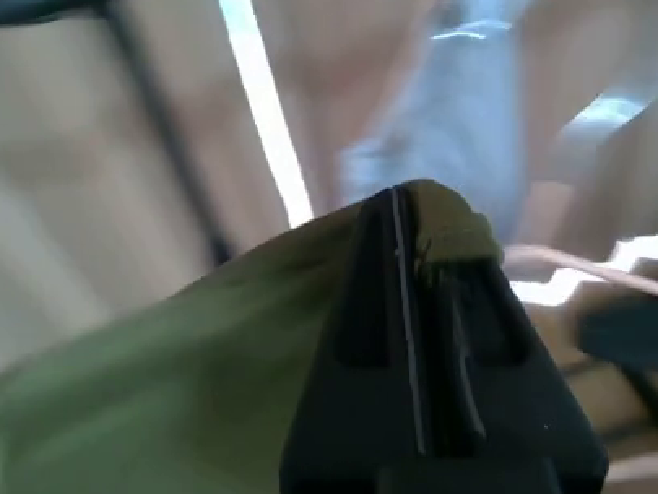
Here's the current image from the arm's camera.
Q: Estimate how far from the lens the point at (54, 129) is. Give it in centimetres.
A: The distance from the camera to the point at (54, 129) is 65.9 centimetres.
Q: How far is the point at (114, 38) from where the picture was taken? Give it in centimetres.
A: The point at (114, 38) is at a depth of 59.6 centimetres.
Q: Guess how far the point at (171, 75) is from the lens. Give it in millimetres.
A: Looking through the camera, the point at (171, 75) is about 639 millimetres away.
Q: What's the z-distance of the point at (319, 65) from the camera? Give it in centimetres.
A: Looking through the camera, the point at (319, 65) is about 67.3 centimetres away.
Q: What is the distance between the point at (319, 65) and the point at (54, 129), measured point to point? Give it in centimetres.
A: In the real scene, the point at (319, 65) and the point at (54, 129) are separated by 33.3 centimetres, point to point.
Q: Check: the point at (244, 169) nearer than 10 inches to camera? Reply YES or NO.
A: NO
